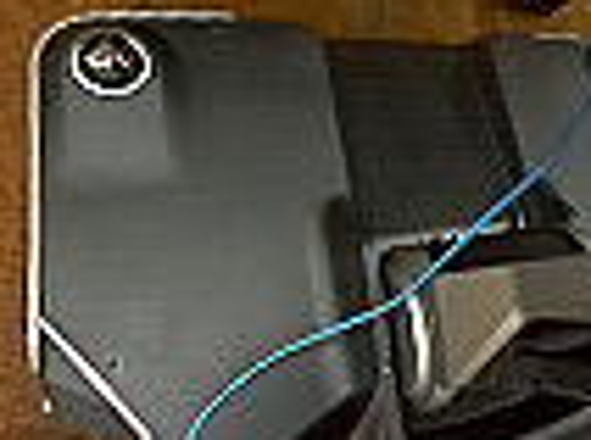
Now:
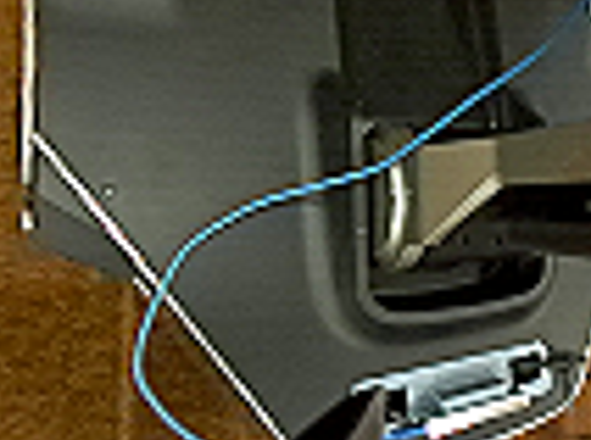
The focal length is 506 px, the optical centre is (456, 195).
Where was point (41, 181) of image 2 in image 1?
[49, 365]
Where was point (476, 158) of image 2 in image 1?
[496, 288]
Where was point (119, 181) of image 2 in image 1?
[128, 354]
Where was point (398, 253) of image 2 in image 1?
[430, 392]
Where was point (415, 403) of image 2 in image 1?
out of view
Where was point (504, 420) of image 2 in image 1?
out of view
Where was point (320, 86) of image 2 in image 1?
[330, 214]
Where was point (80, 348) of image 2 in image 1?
out of view
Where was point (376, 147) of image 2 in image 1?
[392, 275]
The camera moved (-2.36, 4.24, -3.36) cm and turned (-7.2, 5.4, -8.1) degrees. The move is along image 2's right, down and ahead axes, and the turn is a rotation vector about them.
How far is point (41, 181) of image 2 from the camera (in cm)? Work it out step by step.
In image 1: (49, 365)
Lens distortion: small
Without the rotation = (49, 365) rotated by (7.2, -5.4, 8.1) degrees = (-40, 243)
Shift in x = -40 − 41 = -81 px
Pixels from centre = -40 − 456 = -496 px
Depth = (focal length × move right − pixels from centre × move ahead) / shift = (506 × (-2.36) − (-496) × (-3.36)) / (-81) = (-1194.16 − 1666.56) / (-81) = -2860.72 / (-81) = 35.3 cm
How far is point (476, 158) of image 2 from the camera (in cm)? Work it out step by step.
In image 1: (496, 288)
Lens distortion: small
Without the rotation = (496, 288) rotated by (7.2, -5.4, 8.1) degrees = (439, 225)
Shift in y = 225 − 158 = 67 px
Pixels from centre = 225 − 195 = 30 px
Depth = (focal length × move down − pixels from centre × move ahead) / shift = (506 × 4.24 − 30 × (-3.36)) / 67 = (2145.44 − (-100.8)) / 67 = 2246.24 / 67 = 33.5 cm
